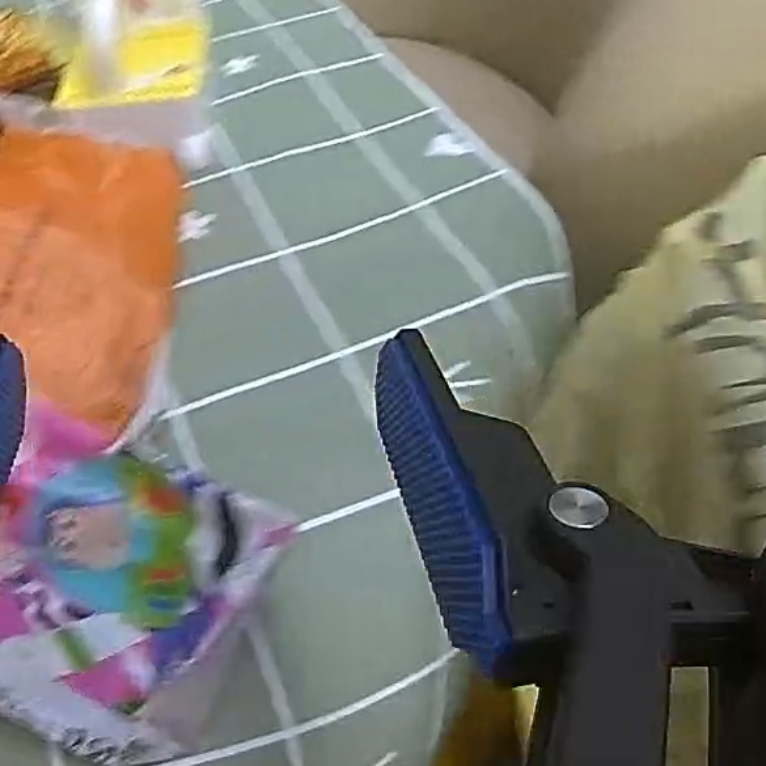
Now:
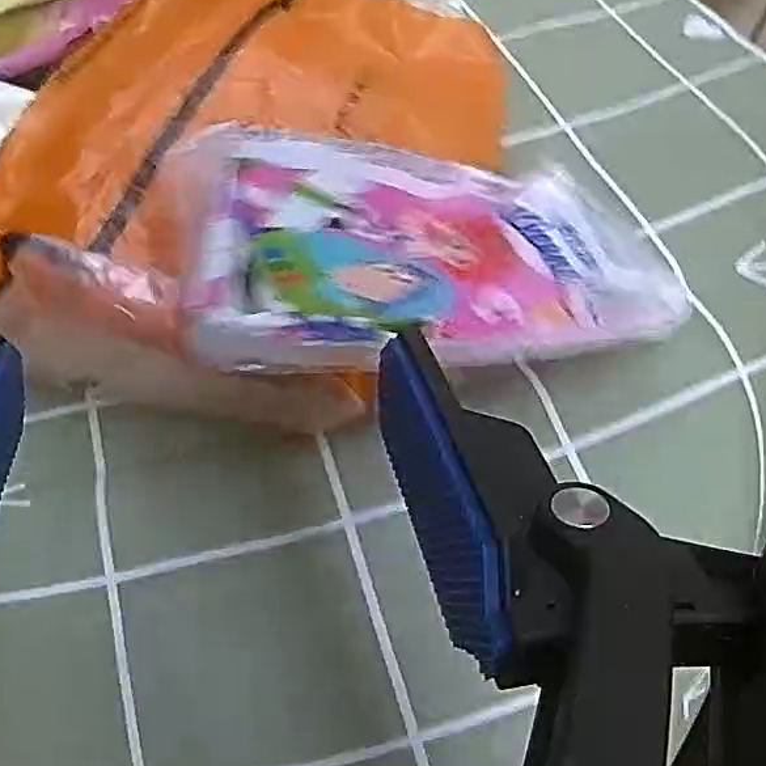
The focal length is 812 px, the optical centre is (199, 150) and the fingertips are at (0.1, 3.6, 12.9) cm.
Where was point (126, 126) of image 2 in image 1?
out of view
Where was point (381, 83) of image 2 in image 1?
[69, 225]
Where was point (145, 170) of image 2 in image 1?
out of view
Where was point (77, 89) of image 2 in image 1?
out of view
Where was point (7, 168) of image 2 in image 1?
out of view
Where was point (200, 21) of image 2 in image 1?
out of view
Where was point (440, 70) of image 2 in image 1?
[126, 210]
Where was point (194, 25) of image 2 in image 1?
out of view
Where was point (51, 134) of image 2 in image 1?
out of view
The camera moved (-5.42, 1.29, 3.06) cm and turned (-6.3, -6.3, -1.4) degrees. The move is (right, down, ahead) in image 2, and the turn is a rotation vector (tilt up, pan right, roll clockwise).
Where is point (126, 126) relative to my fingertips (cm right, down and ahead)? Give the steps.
Match in image 1: out of view, so can't triangulate
Depth: about 18.8 cm
Right of the camera = (x - centre x) * depth / focal length = (126 - 199) * 18.8 / 812 = -1.7 cm
Down from the camera = (y - centre y) * depth / focal length = (126 - 150) * 18.8 / 812 = -0.6 cm
Offset = (right, down, depth) - fingertips = (-1.7, -0.6, 18.8) - (0.1, 3.6, 12.9) = (-1.8, -4.2, 5.9) cm
Between the fingers? no
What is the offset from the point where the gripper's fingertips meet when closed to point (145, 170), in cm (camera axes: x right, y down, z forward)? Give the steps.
Match in image 1: out of view, so can't triangulate
Depth: about 17.7 cm
Right of the camera = (x - centre x) * depth / focal length = (145 - 199) * 17.7 / 812 = -1.2 cm
Down from the camera = (y - centre y) * depth / focal length = (170 - 150) * 17.7 / 812 = 0.4 cm
Offset = (right, down, depth) - fingertips = (-1.2, 0.4, 17.7) - (0.1, 3.6, 12.9) = (-1.3, -3.2, 4.8) cm
Between the fingers? no
